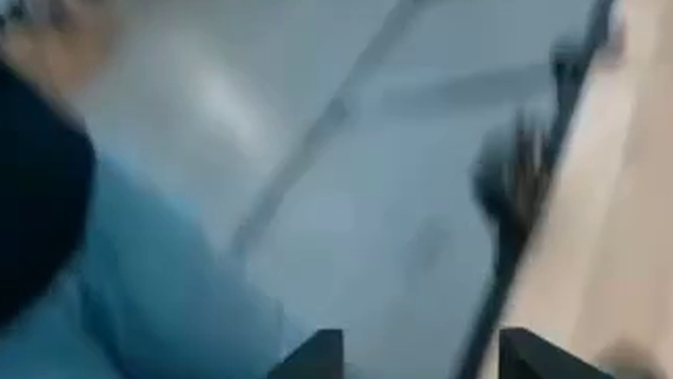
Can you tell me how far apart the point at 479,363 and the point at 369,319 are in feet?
4.116

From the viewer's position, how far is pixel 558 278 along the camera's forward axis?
393 millimetres

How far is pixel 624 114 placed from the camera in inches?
18.61

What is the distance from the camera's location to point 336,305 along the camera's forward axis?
172.5 centimetres

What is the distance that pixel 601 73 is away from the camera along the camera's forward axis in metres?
0.524

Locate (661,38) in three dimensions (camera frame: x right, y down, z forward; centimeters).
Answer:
(24.9, -11.5, 51.5)

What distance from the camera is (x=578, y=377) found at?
0.269ft

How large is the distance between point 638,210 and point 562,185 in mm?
63

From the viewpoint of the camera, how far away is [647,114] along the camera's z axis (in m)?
0.460

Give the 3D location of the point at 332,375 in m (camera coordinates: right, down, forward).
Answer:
(-0.001, 0.024, 0.083)

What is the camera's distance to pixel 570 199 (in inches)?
17.23

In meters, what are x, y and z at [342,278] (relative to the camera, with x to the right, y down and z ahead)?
(0.018, 0.242, 1.793)

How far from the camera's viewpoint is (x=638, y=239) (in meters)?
0.383

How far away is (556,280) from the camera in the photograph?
1.287 ft

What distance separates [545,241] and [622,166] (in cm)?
7.3
